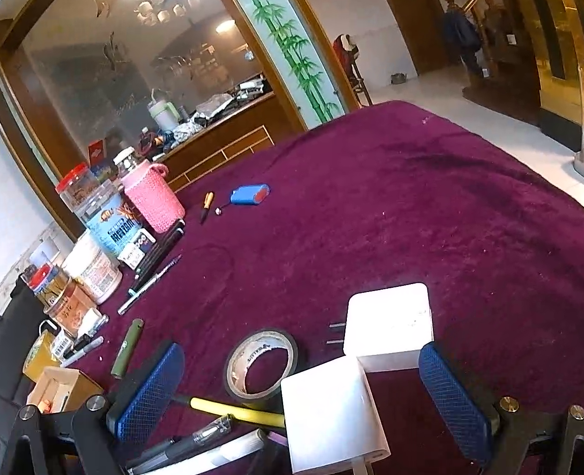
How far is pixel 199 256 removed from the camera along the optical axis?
0.383 m

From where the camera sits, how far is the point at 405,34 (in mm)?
3385

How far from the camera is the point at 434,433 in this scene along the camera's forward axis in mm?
106

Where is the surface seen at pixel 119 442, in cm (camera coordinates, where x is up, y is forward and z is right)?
(-6.0, 5.7, -5.3)

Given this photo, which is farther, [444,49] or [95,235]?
[444,49]

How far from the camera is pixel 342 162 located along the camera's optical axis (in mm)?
406

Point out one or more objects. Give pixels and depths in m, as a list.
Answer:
- tape roll [261,364]: 0.196 m
- pink knitted bottle [152,201]: 0.502 m
- green tube [129,348]: 0.276 m
- blue battery pack [249,194]: 0.432 m

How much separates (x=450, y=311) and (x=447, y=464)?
9.5 centimetres

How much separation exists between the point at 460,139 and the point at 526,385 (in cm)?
30.1

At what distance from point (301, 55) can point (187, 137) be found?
620mm

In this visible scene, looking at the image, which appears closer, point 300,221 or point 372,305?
point 372,305

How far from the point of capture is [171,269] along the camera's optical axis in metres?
0.395

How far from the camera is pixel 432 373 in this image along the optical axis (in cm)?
8.9

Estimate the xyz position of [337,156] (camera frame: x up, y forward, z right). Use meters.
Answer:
(0.126, 0.430, 0.070)

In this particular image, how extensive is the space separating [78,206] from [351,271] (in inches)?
20.53

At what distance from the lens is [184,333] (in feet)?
0.872

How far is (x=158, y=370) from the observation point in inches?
3.49

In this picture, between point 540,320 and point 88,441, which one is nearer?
point 88,441
